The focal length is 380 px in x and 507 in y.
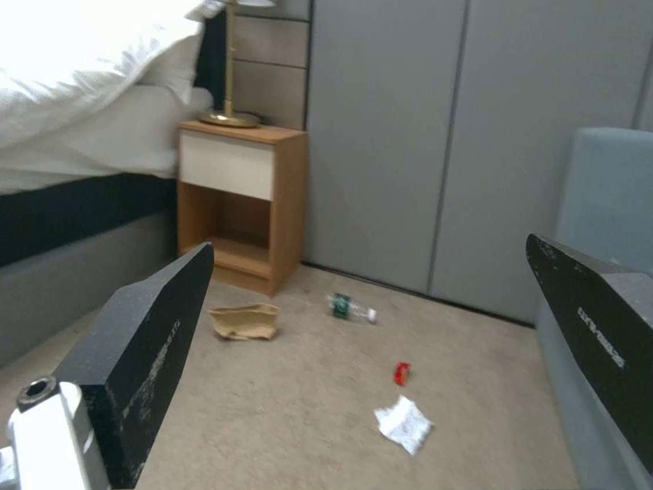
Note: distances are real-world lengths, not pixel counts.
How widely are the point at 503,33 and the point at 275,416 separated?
1.077 m

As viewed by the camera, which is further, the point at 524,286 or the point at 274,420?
the point at 524,286

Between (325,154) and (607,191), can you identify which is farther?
(325,154)

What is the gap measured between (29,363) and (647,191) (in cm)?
171.8

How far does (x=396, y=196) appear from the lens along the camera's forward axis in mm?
1443

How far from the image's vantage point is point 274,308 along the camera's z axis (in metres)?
1.199

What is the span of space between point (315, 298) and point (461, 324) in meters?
0.554

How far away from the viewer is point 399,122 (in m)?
1.351

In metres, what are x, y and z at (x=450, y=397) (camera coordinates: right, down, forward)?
(0.346, 0.320, 1.040)

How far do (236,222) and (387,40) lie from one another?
2.917ft

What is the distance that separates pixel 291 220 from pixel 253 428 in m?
0.743

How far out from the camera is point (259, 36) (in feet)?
5.036

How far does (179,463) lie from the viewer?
0.787 m

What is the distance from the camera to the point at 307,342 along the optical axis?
3.895 ft

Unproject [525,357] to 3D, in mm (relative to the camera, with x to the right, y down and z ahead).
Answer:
(672, 286, 1243)

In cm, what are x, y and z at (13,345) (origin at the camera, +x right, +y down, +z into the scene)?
(-80.5, 19.3, 98.6)

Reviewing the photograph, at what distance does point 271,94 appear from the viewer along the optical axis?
157.5 centimetres

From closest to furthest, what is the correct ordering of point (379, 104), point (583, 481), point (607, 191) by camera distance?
point (583, 481) < point (607, 191) < point (379, 104)

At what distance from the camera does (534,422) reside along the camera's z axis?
994mm

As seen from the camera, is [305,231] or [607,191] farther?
[305,231]

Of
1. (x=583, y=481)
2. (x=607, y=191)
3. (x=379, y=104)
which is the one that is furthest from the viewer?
(x=379, y=104)

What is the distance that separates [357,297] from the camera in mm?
1482

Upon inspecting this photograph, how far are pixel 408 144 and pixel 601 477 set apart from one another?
36.57 inches
